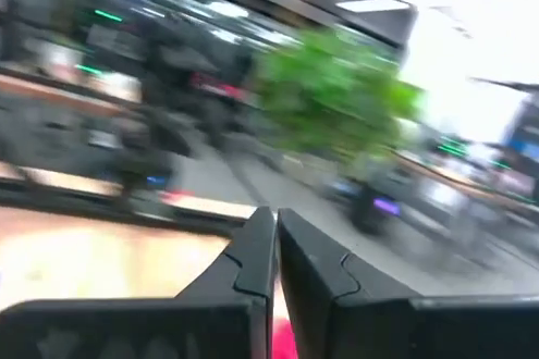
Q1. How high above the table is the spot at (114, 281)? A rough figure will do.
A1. ~0 inches

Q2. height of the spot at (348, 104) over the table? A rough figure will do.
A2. ~14 inches

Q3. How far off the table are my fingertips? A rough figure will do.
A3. ~13 inches

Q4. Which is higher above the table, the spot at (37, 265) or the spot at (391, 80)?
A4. the spot at (391, 80)

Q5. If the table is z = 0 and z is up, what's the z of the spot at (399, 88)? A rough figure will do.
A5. ~15 inches

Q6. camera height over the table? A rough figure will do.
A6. ~14 inches

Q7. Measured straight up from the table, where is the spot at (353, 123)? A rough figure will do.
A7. ~13 inches

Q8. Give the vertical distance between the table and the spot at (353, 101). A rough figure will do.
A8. ~14 inches

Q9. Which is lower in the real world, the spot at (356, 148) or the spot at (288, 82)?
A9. the spot at (356, 148)

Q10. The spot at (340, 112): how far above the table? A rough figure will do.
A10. ~13 inches

